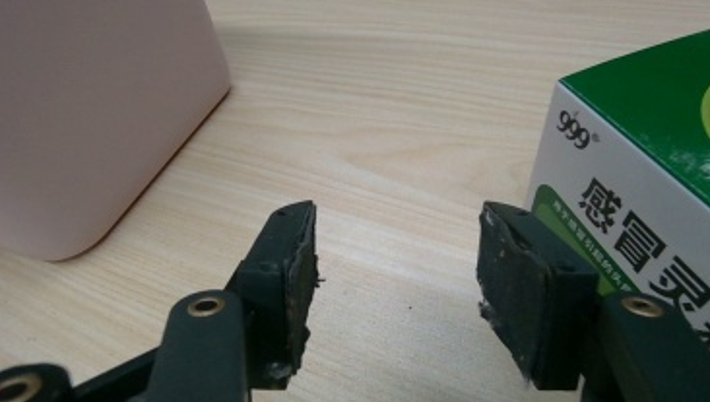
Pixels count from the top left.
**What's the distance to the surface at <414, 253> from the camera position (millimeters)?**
About 163 mm.

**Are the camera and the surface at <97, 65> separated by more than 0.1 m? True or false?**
True.

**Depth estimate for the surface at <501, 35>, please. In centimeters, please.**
About 26.1 cm.

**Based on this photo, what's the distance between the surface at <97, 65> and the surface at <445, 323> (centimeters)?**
About 16.3 cm.

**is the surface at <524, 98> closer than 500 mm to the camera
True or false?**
True.

